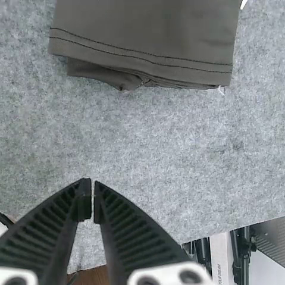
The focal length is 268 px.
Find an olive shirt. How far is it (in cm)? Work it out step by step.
Position in the image: (152, 30)
Edge pixels: (49, 45), (234, 45)
Size in pixels = 234 - 49 = 185 px
True size ≈ 15.4 cm
Distance = focal length · true size / size in pixels = 268 · 15.4 / 185 = 22.3 cm
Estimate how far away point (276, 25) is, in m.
0.27
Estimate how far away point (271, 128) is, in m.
0.30
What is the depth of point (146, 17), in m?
0.22
